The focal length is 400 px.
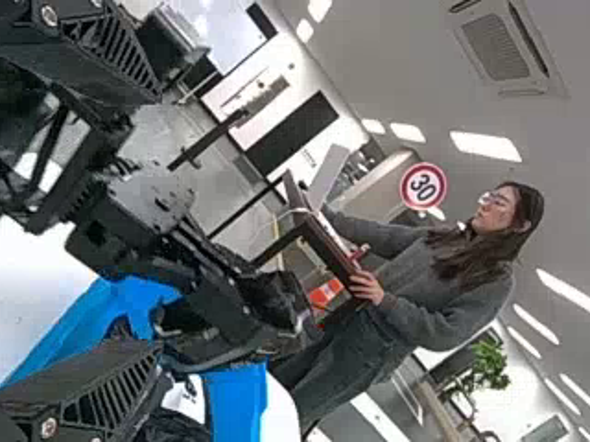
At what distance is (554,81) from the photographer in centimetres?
259.5

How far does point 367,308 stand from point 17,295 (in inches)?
43.46

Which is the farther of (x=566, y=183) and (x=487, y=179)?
(x=487, y=179)

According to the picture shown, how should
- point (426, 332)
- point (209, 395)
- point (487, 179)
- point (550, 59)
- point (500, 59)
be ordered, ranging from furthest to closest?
point (487, 179)
point (500, 59)
point (550, 59)
point (426, 332)
point (209, 395)

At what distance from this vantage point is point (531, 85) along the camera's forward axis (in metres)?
2.800

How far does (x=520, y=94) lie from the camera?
2970mm

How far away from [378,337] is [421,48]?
3.306m

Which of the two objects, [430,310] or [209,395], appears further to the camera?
[430,310]

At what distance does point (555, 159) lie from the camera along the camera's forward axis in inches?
123.24

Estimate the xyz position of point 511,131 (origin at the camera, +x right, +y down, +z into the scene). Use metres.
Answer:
(1.874, -0.774, 3.380)

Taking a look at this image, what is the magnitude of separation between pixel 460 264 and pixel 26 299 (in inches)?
48.44

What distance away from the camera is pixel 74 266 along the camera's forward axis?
0.471 metres

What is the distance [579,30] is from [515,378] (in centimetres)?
596.4

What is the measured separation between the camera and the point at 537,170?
11.294 ft

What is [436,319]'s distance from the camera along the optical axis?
4.016 feet

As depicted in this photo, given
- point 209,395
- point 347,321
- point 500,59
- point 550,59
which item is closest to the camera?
point 209,395

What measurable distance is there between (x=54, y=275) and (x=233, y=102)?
5773mm

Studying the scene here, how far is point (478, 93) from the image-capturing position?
3.443 metres

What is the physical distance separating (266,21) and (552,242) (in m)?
4.702

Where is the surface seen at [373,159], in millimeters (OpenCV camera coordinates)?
(1261, -992, 6391)

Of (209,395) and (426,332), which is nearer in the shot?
(209,395)

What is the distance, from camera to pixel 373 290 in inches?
48.87

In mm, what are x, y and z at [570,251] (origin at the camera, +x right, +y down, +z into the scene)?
(2705, 299, 3812)
